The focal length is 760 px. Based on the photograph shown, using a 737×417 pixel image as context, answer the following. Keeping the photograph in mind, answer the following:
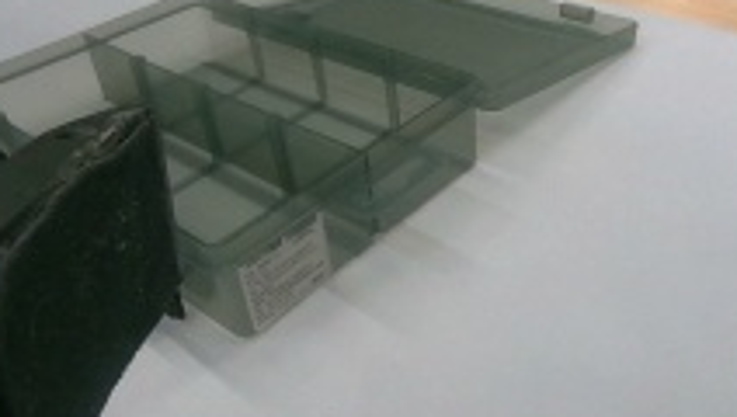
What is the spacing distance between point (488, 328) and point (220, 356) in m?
0.086

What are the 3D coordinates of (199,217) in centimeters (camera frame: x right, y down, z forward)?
(-6.6, 0.3, 31.4)

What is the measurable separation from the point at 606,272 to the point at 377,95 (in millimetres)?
141

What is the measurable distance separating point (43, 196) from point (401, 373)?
17.6 cm

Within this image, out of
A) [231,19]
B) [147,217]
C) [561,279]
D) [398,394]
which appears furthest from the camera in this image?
[231,19]

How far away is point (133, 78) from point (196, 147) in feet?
0.152

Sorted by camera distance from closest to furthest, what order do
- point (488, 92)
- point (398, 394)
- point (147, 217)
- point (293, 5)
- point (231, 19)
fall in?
point (147, 217)
point (398, 394)
point (488, 92)
point (231, 19)
point (293, 5)

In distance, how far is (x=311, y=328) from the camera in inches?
10.14

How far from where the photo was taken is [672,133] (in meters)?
0.321

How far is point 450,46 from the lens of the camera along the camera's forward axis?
0.412 metres

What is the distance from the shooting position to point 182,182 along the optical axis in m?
0.337

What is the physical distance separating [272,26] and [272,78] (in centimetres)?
2.8

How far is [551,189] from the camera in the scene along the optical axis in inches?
11.85

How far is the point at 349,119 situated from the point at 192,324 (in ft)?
0.434

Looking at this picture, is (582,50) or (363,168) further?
(582,50)

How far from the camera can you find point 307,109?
0.374m

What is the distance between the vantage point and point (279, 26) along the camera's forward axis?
0.387 metres

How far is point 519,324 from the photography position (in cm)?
24.5

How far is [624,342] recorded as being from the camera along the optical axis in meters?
0.231

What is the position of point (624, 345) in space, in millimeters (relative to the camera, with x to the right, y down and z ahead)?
(80, 43, 230)

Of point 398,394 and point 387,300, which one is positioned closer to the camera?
point 398,394

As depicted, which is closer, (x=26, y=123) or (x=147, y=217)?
(x=147, y=217)

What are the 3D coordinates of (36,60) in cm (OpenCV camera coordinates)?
(-15.2, -6.9, 36.8)
